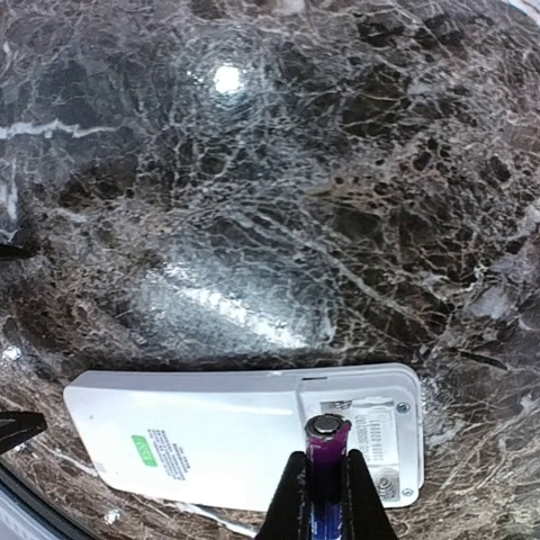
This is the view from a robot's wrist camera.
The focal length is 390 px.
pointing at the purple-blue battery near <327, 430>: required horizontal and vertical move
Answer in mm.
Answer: Right: 1 mm / up: 19 mm
